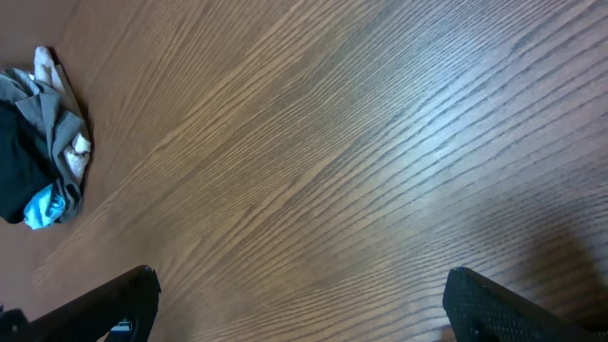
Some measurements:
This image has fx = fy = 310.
**Question:** For this image, determine the depth of pixel (501, 314). Answer in inches. Roughly is fine. Just the number.
**Answer:** 3

**Question:** From the camera, how far is pixel (36, 179) (inches)? Roughly is fine. Just the number.
**Answer:** 22

**Question:** Guess how far pixel (201, 17) is from the lens. Answer in inches. Roughly is fine. Just the number.
**Answer:** 16

**Question:** Distance of pixel (127, 250) from the lens (inches)? Roughly is fine. Just the number.
**Answer:** 22

**Question:** Along the viewing direction, how far away is pixel (501, 65) (inches)? Roughly is fine. Just the number.
**Answer:** 9

**Question:** Pixel (425, 172) closer than 20 in to the lens?
**Answer:** yes

**Question:** If you stretched a string from pixel (127, 250) straight to pixel (501, 314), how long would it be (inches)? Roughly is fine. Just the number.
**Answer:** 24

